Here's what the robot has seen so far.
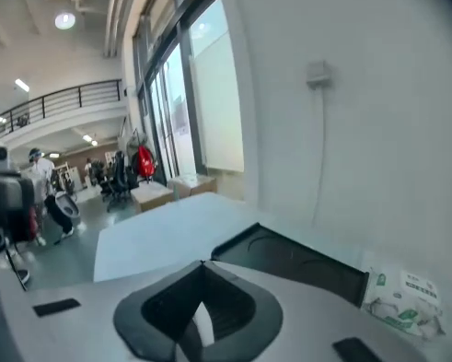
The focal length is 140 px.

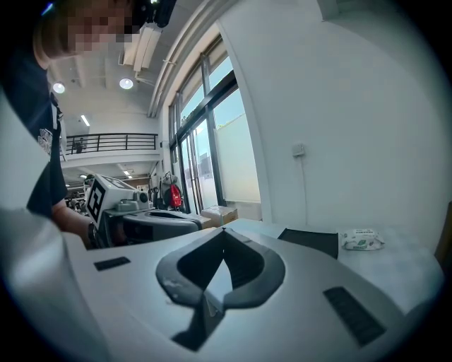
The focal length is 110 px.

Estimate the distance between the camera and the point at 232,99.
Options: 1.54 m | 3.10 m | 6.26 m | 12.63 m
1.54 m
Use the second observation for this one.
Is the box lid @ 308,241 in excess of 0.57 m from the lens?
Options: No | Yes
No
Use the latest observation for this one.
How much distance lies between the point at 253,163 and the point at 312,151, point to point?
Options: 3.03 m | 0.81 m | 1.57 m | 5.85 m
0.81 m
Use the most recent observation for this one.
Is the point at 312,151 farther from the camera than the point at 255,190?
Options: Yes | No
No
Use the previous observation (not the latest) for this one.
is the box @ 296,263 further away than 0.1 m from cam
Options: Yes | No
Yes
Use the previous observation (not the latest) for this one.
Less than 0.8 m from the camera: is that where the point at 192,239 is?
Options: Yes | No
Yes
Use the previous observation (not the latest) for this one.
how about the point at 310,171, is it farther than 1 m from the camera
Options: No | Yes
No
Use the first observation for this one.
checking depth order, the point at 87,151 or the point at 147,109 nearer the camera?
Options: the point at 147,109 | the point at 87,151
the point at 147,109
